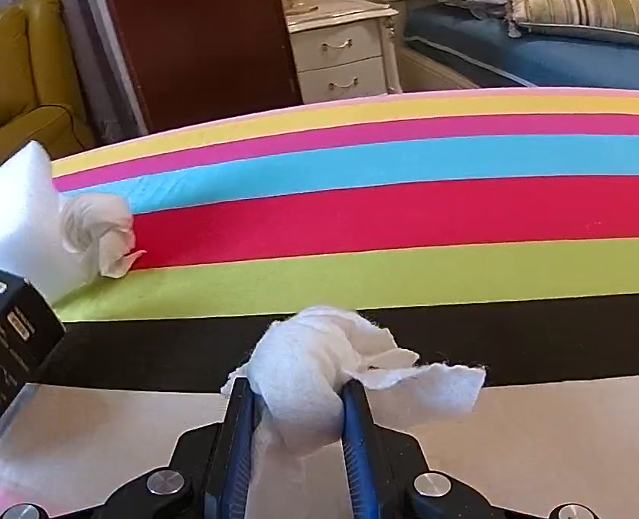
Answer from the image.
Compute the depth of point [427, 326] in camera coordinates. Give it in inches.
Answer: Maybe 7.6 in.
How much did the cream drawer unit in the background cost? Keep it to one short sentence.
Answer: I can't tell its price from a photo.
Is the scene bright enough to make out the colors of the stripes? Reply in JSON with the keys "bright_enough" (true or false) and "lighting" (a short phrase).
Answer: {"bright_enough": true, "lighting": "well-lit indoor scene"}
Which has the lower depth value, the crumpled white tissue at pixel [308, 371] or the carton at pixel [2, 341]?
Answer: I'd say the crumpled white tissue.
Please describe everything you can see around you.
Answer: My gripper is holding a crumpled white tissue above a surface covered in colorful stripes. On the left there are another crumpled white item, a white block-like object and part of a black box. In the background I can see a yellow armchair, a cream drawer unit and a blue upholstered seat or bed with a patterned cushion.
